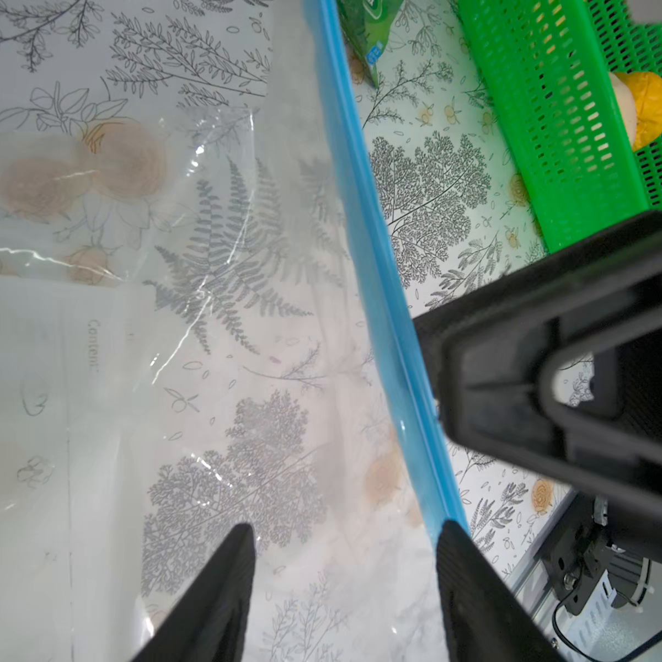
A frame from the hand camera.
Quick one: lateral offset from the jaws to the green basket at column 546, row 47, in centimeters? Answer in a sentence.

Lining my fingers up with the green basket at column 546, row 47 takes a sideways move of 15.4 cm right.

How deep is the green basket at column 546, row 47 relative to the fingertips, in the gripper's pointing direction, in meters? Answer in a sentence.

To be level with the green basket at column 546, row 47, the gripper must still advance 0.275 m.

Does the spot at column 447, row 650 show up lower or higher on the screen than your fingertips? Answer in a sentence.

The spot at column 447, row 650 is lower in the 2D image.

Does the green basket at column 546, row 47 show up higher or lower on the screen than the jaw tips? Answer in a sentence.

The green basket at column 546, row 47 is higher in the 2D image.

